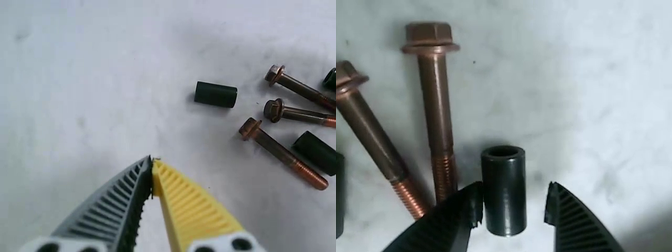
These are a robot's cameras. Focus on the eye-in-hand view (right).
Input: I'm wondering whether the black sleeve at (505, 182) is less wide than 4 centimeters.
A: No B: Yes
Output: B
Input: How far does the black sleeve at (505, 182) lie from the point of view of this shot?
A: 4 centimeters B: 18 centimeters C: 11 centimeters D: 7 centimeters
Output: C
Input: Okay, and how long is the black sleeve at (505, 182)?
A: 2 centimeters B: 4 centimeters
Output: B
